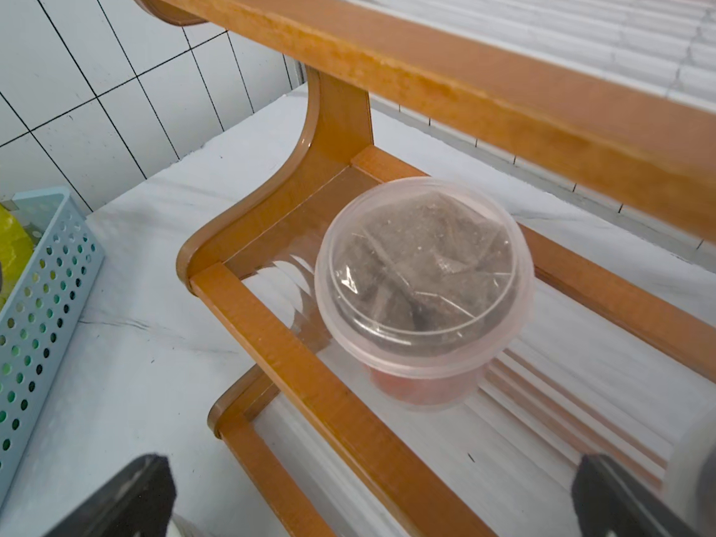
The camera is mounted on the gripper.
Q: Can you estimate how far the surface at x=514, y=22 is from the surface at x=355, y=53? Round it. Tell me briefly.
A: distance from the surface at x=355, y=53 to the surface at x=514, y=22 is roughly 0.05m
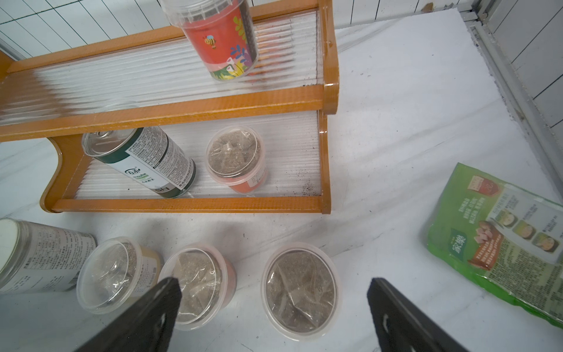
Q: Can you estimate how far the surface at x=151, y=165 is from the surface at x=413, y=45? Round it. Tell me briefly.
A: distance from the surface at x=413, y=45 to the surface at x=151, y=165 is roughly 0.47m
